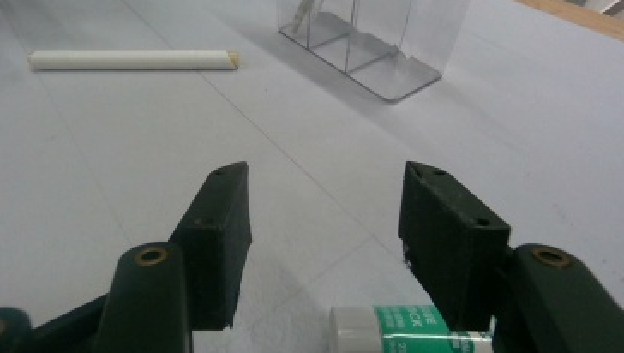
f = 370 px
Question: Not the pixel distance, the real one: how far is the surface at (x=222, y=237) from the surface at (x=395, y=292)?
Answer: around 110 mm

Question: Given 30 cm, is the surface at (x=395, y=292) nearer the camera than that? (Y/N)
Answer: Y

